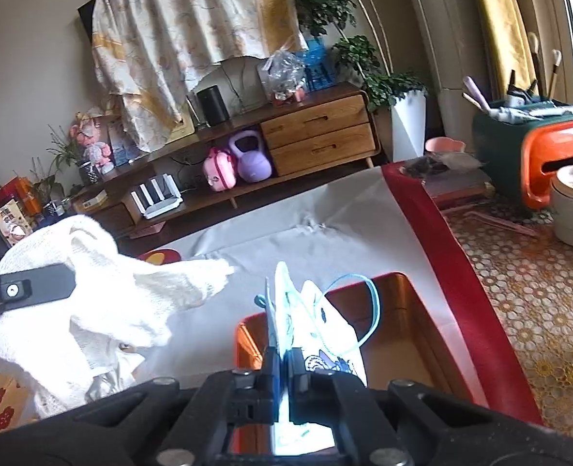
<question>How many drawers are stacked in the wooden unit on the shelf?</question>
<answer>Two drawers</answer>
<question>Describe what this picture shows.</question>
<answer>A gripper reaches toward an open brown box holding white and blue items on a pale table, with white fabric at the left and a wooden shelf of household things and a window behind.</answer>
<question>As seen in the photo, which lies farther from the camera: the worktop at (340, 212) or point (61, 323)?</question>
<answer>The worktop at (340, 212)</answer>
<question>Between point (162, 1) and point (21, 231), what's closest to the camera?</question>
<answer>Point (162, 1)</answer>
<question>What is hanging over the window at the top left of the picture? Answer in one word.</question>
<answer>Curtain</answer>
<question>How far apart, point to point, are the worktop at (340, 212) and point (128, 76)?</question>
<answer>156.6 cm</answer>
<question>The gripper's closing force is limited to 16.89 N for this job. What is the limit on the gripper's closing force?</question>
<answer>The closing force is limited to 16.89 N.</answer>
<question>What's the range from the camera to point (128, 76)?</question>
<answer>159.3 cm</answer>
